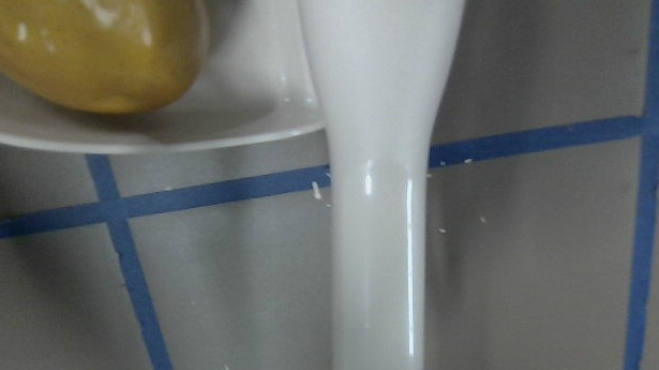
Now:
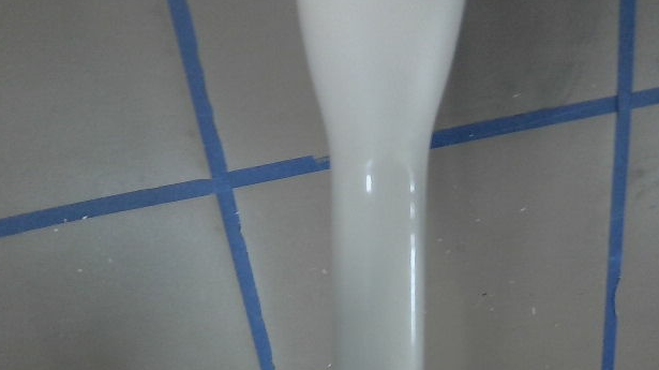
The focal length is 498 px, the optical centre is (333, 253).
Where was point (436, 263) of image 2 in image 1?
out of view
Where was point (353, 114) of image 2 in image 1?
moved
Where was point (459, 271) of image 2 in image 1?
out of view
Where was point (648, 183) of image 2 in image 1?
out of view
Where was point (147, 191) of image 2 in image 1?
[555, 128]
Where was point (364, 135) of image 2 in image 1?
moved
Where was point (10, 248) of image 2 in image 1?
hidden
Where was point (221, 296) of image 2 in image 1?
[603, 275]
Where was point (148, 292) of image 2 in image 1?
[515, 264]
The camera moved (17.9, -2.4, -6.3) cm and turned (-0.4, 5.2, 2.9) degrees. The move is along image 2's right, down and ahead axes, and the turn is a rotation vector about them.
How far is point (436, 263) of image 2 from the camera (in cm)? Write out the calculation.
Match in image 1: out of view, so can't triangulate
Depth ≈ 32.2 cm
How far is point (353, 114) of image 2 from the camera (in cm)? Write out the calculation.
Match in image 1: it moved, so can't triangulate
Depth ≈ 11.7 cm
